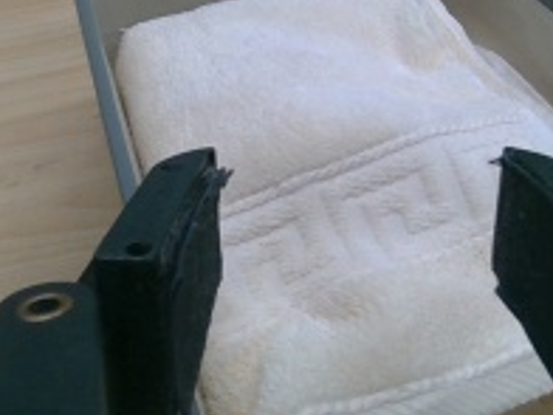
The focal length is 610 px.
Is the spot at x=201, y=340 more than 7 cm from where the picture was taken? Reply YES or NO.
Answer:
YES
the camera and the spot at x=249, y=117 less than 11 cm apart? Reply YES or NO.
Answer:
NO
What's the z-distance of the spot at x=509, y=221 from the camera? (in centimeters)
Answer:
About 9.6 cm
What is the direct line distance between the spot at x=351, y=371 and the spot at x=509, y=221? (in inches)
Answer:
About 3.4 in
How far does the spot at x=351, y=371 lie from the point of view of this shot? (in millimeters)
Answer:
About 171 mm
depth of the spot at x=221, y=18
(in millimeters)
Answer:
About 269 mm
